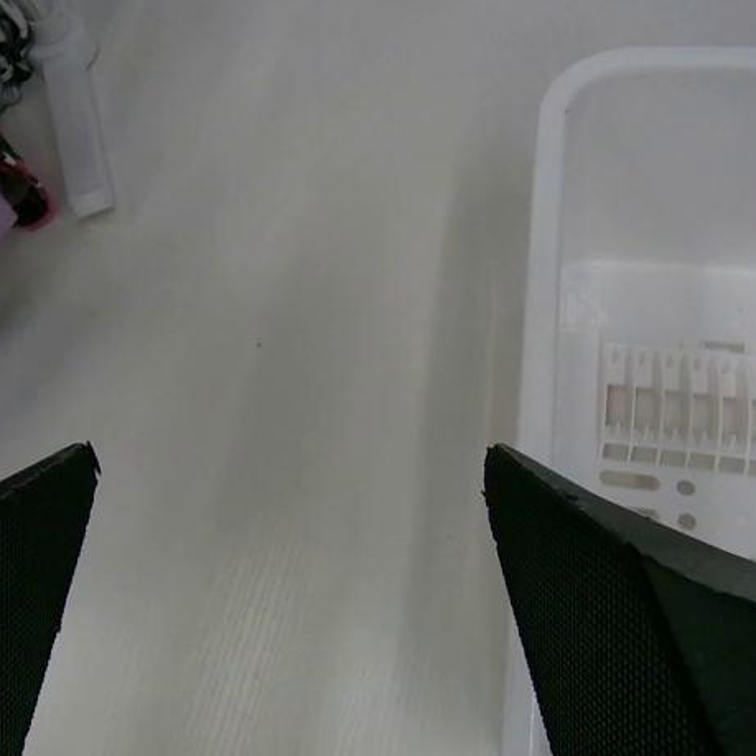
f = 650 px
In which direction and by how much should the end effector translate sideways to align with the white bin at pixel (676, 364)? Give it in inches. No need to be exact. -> 9in right
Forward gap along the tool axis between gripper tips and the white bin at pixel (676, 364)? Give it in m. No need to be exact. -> 0.16m
